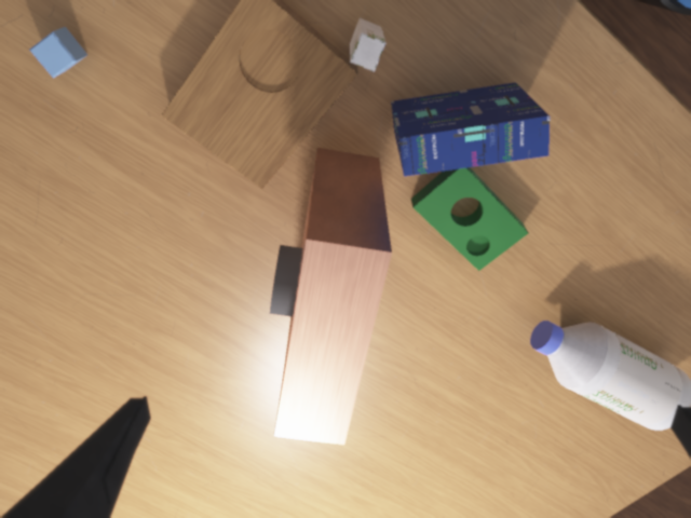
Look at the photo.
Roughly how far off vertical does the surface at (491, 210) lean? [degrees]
roughly 90 deg
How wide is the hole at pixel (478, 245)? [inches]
roughly 0.8 inches
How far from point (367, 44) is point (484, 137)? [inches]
roughly 3.9 inches
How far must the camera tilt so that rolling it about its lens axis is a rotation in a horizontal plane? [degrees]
roughly 30 deg
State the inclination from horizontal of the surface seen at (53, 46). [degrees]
roughly 1 deg
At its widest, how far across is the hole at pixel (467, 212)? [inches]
roughly 1.1 inches
